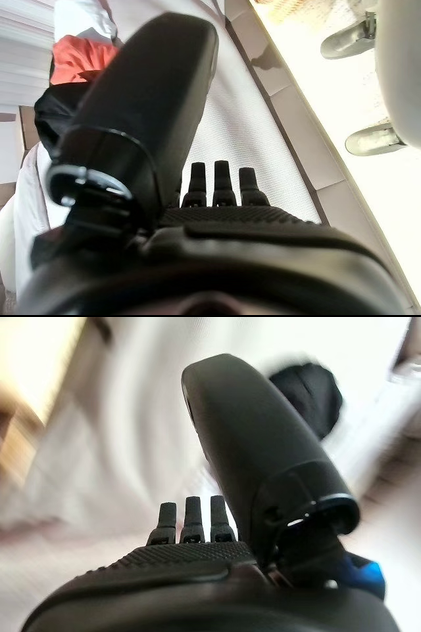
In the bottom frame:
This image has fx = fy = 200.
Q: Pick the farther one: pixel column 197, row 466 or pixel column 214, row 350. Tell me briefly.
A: Probably pixel column 197, row 466.
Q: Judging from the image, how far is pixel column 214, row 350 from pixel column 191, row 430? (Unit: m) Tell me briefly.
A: 0.123 meters
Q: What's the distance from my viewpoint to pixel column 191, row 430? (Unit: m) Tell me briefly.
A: 0.340 meters.
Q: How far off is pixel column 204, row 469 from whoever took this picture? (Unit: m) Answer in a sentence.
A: That's 0.392 meters.
